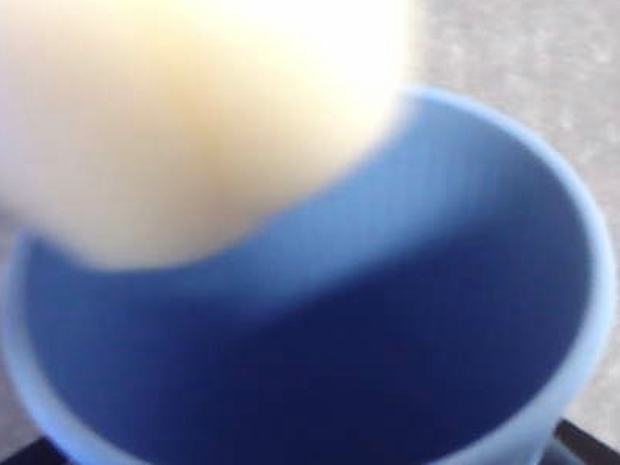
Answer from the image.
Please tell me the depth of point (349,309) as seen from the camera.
13.9 centimeters
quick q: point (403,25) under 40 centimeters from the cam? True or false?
true
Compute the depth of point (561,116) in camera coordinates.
27.5 centimeters
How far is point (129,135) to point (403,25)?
12.5 centimeters
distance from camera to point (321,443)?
16.8 centimeters
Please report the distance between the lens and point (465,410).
13.1 centimeters
